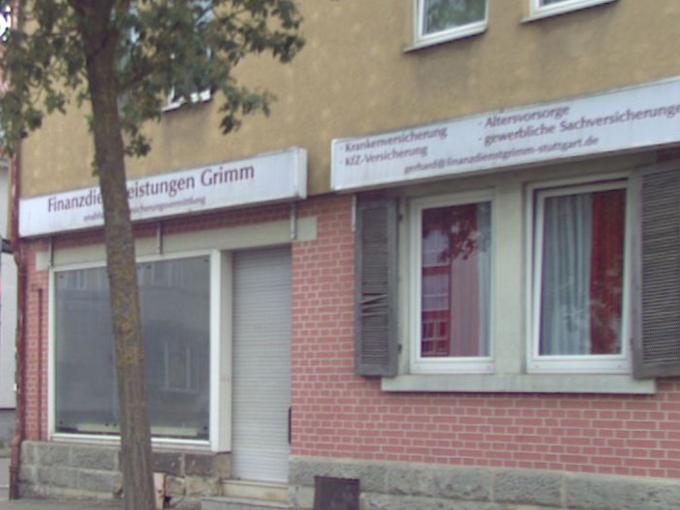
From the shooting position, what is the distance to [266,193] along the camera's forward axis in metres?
10.3

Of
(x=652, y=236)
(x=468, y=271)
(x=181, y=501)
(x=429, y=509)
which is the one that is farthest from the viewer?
(x=181, y=501)

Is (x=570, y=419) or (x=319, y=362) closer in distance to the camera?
(x=570, y=419)

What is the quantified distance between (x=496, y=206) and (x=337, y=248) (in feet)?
5.21

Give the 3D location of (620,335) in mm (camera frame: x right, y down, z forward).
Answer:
(2415, 715, 9147)

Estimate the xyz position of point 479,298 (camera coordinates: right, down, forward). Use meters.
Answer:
(1.31, 0.43, 9.84)

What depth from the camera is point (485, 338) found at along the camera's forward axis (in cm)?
975

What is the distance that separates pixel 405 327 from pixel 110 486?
4.23 m

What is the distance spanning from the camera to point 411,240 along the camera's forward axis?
385 inches

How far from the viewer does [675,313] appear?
8409 mm

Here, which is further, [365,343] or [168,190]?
[168,190]

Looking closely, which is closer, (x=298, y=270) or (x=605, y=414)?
(x=605, y=414)

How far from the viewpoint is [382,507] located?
947 centimetres

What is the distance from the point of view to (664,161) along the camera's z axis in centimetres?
873

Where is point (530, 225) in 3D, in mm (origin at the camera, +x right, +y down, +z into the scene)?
(1652, -239, 9248)

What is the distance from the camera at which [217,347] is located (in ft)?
34.9

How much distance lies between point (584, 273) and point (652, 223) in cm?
95

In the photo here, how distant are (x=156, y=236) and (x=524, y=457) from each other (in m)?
4.94

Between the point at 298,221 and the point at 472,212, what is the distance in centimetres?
175

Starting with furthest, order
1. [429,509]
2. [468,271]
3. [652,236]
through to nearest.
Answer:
[468,271] > [429,509] > [652,236]

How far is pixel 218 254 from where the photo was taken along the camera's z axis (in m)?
10.9

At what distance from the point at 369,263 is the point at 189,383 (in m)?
2.74

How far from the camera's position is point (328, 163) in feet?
33.4
